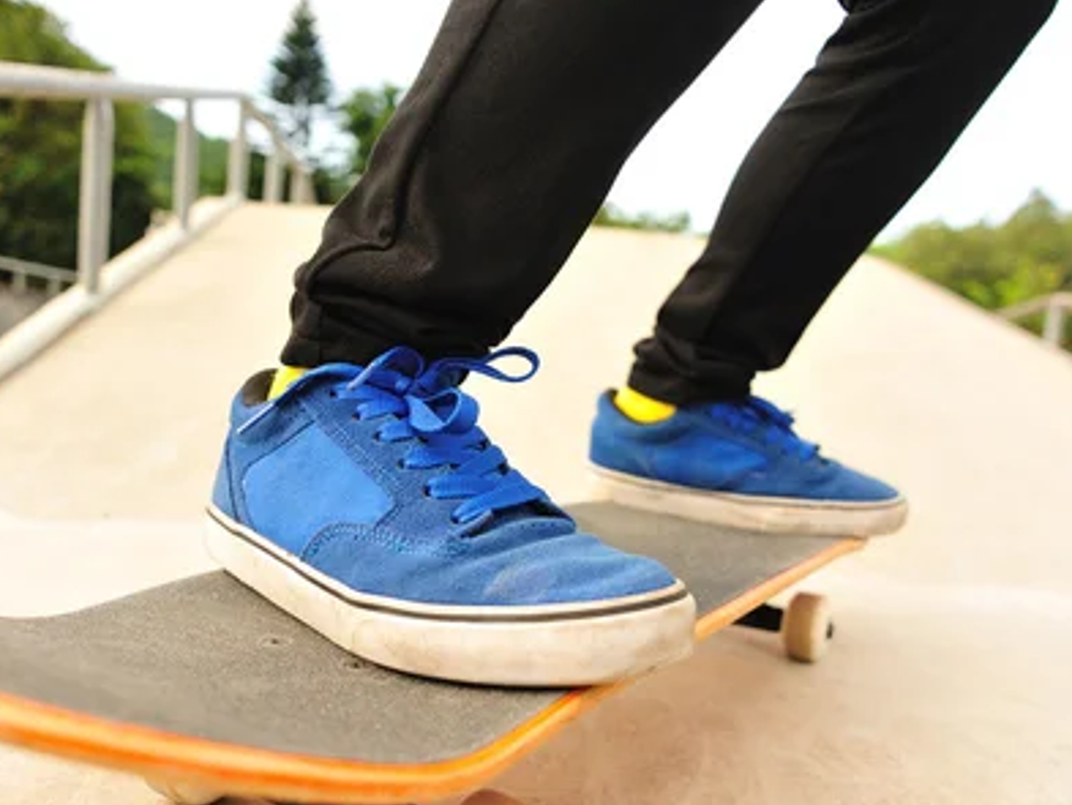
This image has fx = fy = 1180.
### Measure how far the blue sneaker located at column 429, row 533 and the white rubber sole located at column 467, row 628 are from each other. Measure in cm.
Around 5.7 centimetres.

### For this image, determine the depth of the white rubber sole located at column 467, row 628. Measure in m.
Estimated at 0.534 metres.

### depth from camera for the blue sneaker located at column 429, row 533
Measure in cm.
The camera is 56.9 centimetres from the blue sneaker located at column 429, row 533.

